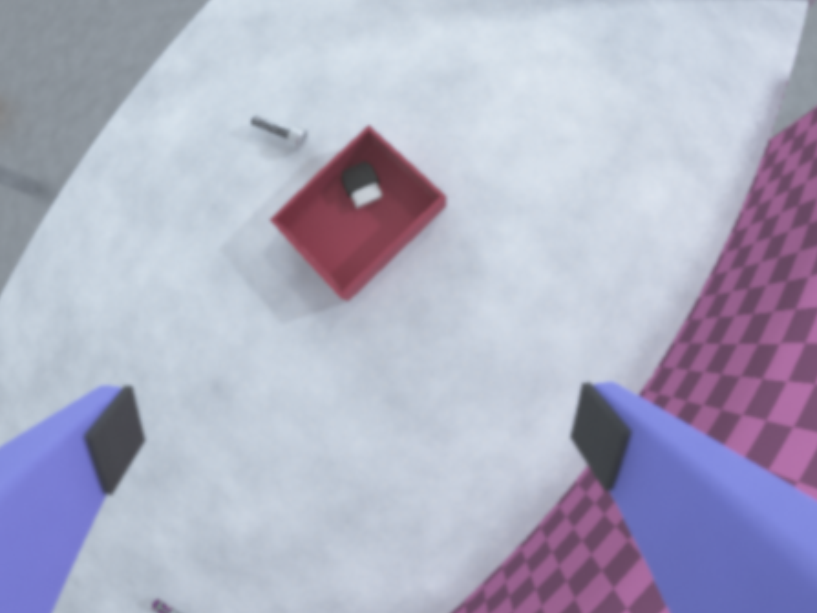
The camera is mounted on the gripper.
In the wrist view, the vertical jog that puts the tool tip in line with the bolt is 6 centimetres up.
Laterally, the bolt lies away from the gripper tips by 6 centimetres to the left.
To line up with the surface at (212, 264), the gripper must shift left.
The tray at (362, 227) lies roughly 30 centimetres from the fingertips.
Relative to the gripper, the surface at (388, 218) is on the right.
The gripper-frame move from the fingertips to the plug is 0 centimetres to the right, 1 centimetre up and 30 centimetres forward.
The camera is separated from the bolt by 40 centimetres.
